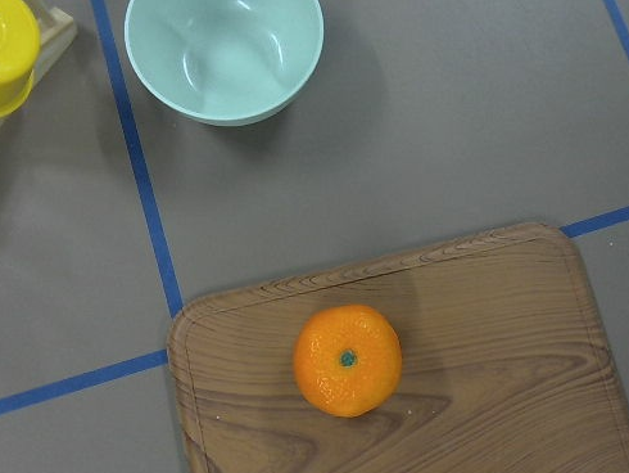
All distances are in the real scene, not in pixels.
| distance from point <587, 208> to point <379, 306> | 0.179 metres |
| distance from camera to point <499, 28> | 0.477 metres |
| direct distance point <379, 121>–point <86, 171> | 0.220 metres |
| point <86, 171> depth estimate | 0.442 metres |
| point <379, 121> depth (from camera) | 0.457 metres |
